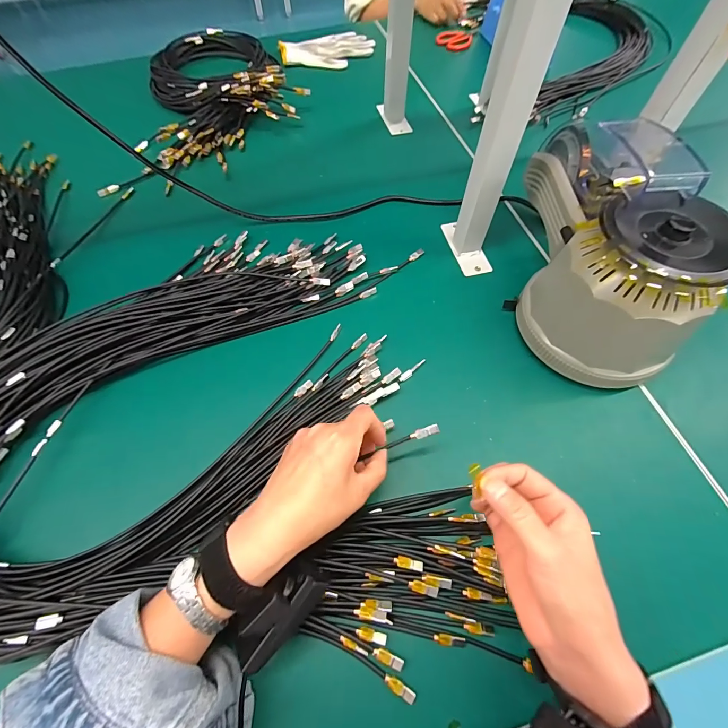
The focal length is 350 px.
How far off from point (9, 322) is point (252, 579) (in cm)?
43.5

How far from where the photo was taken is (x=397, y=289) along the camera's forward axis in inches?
17.92

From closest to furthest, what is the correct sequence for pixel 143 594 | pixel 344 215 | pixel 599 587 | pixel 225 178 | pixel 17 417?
pixel 599 587 < pixel 143 594 < pixel 17 417 < pixel 344 215 < pixel 225 178

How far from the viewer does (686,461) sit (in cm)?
34.5

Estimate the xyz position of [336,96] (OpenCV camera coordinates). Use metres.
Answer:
(-0.054, -0.531, 0.703)

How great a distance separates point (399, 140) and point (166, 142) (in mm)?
403

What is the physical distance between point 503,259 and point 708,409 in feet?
0.905

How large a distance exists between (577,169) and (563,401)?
0.878ft

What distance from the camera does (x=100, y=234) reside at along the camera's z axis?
20.19 inches

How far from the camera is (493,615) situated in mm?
289

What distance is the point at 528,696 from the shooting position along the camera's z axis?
0.275m

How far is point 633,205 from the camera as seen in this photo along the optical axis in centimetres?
32.1

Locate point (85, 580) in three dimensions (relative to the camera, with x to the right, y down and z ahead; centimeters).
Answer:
(-22.2, 17.3, 28.3)

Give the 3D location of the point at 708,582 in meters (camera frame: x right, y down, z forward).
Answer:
(0.293, 0.185, 0.301)

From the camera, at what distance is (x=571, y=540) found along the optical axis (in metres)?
0.225

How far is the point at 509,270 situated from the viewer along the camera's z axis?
1.521ft

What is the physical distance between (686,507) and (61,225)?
33.90 inches

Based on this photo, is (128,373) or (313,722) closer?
(313,722)

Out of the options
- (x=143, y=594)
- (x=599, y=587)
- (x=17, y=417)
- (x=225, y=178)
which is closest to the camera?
(x=599, y=587)

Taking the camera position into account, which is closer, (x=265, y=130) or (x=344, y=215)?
(x=344, y=215)

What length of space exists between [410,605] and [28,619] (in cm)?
29.0

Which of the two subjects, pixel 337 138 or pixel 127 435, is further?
pixel 337 138

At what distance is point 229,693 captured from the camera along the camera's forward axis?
239mm
